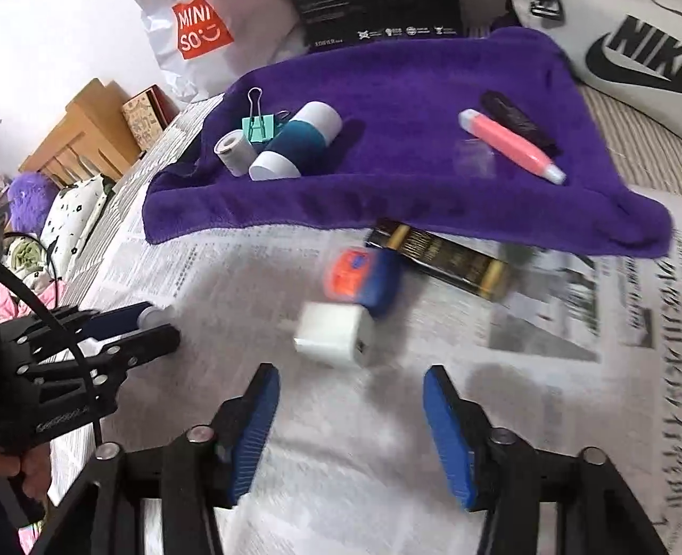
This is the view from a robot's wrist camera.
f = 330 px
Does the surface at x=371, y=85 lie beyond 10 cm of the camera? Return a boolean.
true
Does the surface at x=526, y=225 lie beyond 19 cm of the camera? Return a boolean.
false
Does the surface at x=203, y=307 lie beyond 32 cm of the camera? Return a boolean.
false
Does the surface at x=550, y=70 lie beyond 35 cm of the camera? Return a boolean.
false
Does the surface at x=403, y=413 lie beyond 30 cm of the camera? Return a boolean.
false
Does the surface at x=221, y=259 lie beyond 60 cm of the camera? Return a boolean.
false
